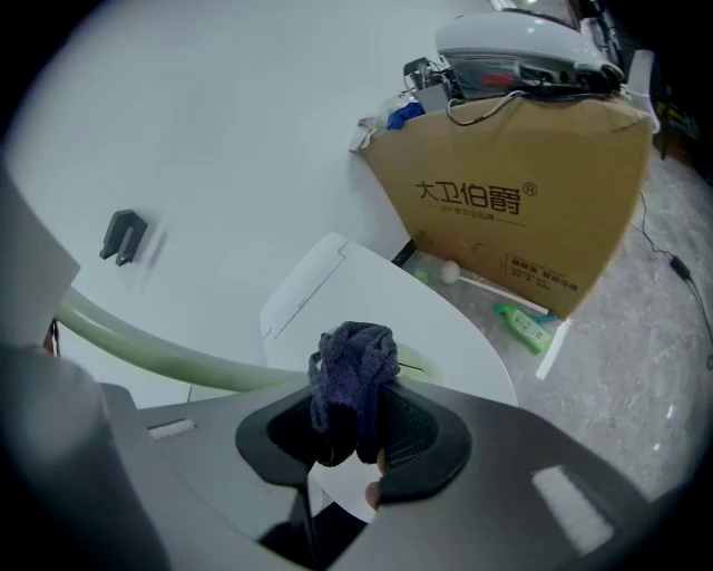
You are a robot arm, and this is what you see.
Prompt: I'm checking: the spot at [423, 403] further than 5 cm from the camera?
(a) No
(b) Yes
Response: (b) Yes

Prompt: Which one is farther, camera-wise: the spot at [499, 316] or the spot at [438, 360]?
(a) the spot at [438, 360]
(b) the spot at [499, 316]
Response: (b) the spot at [499, 316]

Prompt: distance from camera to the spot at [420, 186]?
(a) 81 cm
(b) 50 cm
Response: (b) 50 cm

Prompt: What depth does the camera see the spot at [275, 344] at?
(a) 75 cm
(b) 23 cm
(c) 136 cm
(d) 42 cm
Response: (d) 42 cm

